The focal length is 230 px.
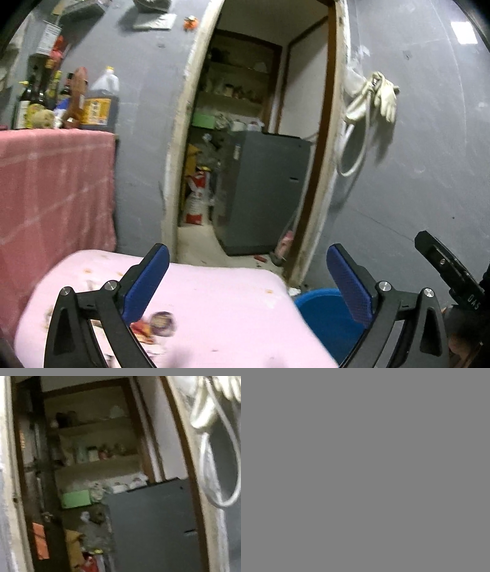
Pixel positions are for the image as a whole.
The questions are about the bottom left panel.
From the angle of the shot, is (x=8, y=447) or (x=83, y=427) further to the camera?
(x=83, y=427)

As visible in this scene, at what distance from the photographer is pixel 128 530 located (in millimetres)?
1090

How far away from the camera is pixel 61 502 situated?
72.01 inches

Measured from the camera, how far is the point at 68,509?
1800mm

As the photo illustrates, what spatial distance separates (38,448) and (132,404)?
3.282 feet

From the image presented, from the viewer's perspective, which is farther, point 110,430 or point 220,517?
point 110,430

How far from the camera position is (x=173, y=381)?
0.895 m

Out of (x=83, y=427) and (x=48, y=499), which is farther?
(x=83, y=427)

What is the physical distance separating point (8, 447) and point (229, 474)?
80.7 centimetres

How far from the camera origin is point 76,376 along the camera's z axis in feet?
6.839

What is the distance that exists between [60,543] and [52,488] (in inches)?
15.70

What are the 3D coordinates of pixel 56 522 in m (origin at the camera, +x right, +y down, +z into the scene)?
(-0.447, 0.335, 1.544)

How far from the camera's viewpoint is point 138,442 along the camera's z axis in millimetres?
2076

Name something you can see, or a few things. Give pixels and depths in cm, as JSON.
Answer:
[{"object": "open doorway", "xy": [90, 469], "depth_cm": 208.1}, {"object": "grey cabinet", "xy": [157, 559], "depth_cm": 107.8}]

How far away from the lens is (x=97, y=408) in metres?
2.202

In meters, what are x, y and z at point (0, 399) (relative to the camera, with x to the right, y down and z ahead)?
(-0.460, -0.327, 0.812)

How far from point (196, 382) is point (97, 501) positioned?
1.347 m

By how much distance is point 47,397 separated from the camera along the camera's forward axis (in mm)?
2148
